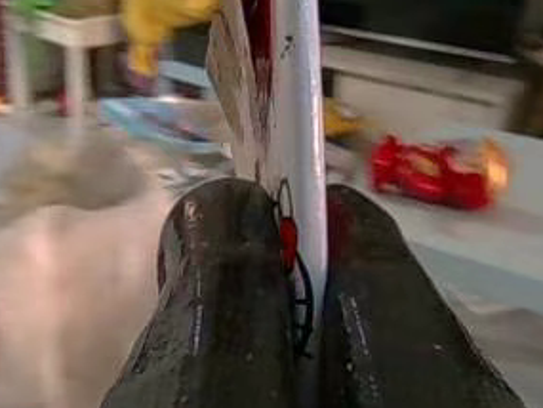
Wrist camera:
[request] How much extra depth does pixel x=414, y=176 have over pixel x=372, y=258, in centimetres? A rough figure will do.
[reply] Along the optical axis, pixel x=414, y=176 is offset behind pixel x=372, y=258 by 98 centimeters.
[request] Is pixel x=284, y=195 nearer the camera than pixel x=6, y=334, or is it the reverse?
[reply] Depth-wise, of pixel x=284, y=195 and pixel x=6, y=334, the nearer is pixel x=284, y=195.
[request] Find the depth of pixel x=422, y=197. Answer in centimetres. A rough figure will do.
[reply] The picture puts pixel x=422, y=197 at a depth of 108 centimeters.
